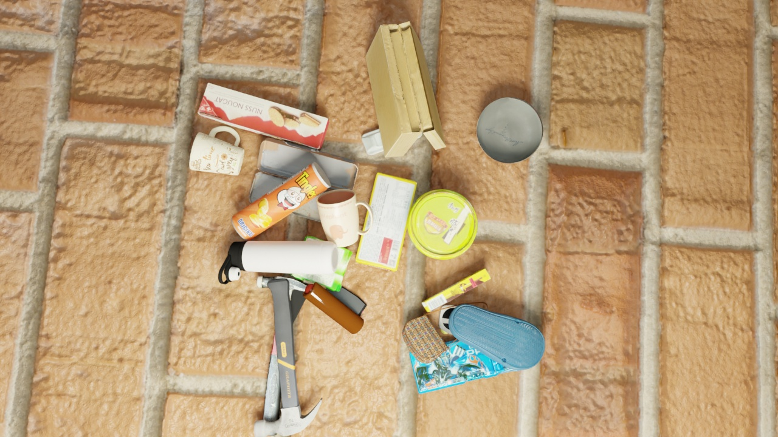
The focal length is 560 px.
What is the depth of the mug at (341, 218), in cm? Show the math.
Opposite edges: (344, 189), (344, 247)
Real span across the view ≈ 12.0 cm
Apparent span = 247 - 189 = 58 px
Depth = focal length * real span / apparent span = 560 * 12.0 / 58 = 115.9 cm
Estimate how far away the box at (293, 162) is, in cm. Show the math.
Opposite edges: (258, 159), (353, 187)
Real span across the view ≈ 21.5 cm
Apparent span = sqrt((353 - 258)^2 + (187 - 159)^2) = 99 px
Depth = focal length * real span / apparent span = 560 * 21.5 / 99 = 121.6 cm
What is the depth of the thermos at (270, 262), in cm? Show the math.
Opposite edges: (223, 262), (337, 253)
Real span across the view ≈ 23.4 cm
Apparent span = sqrt((337 - 223)^2 + (262 - 253)^2) = 114 px
Depth = focal length * real span / apparent span = 560 * 23.4 / 114 = 114.9 cm
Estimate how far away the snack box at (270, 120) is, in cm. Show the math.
Opposite edges: (202, 99), (325, 135)
Real span across the view ≈ 27.9 cm
Apparent span = sqrt((325 - 202)^2 + (135 - 99)^2) = 128 px
Depth = focal length * real span / apparent span = 560 * 27.9 / 128 = 122.1 cm
